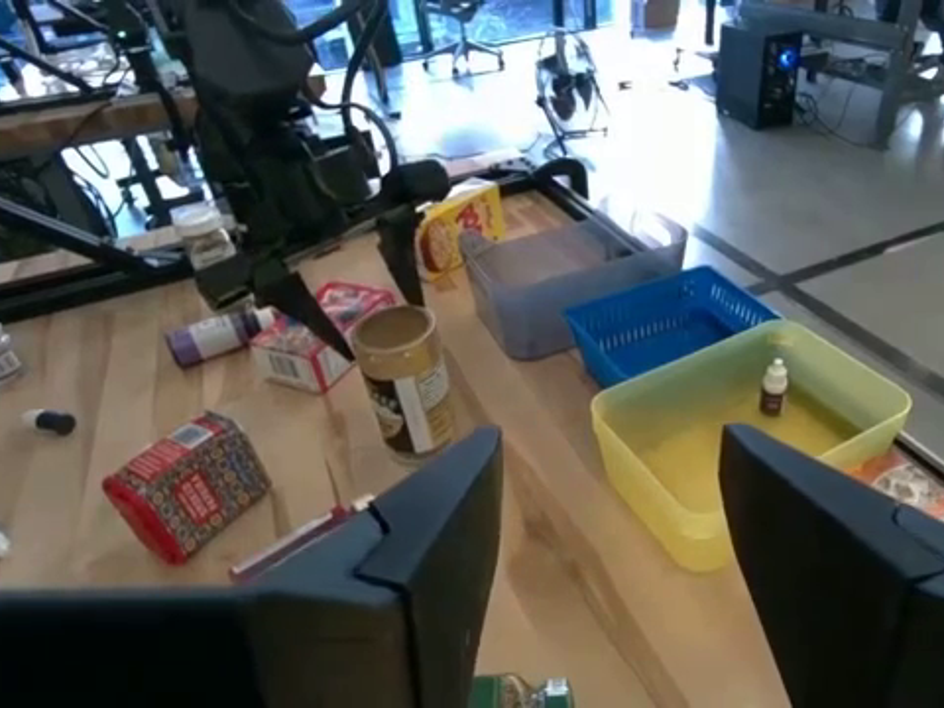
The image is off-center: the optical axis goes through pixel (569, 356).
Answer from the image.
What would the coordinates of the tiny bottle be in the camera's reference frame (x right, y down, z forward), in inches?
(6.3, 1.1, 19.1)

